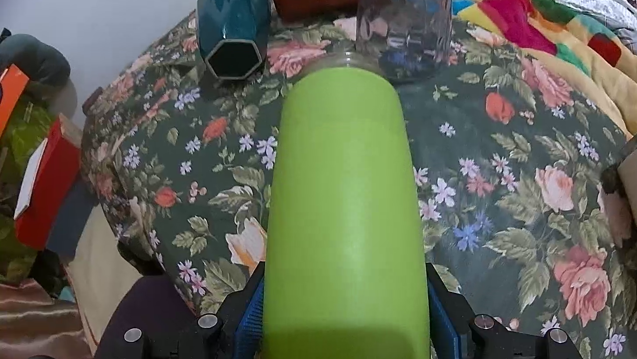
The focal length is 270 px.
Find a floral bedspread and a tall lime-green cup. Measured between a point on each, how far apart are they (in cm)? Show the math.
Floral bedspread: at (529, 228), depth ≈ 13.2 cm
Tall lime-green cup: at (346, 355), depth ≈ 6.6 cm
Gap across the image ≈ 11.3 cm
Depth gap = 13.2 - 6.6 = 6.6 cm
Straight-line distance = √(gap across the image² + depth gap²) = √(11.3² + 6.6²) = 13.1 cm
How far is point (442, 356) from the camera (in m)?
0.072
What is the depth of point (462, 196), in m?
0.144
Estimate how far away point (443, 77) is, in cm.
17.9
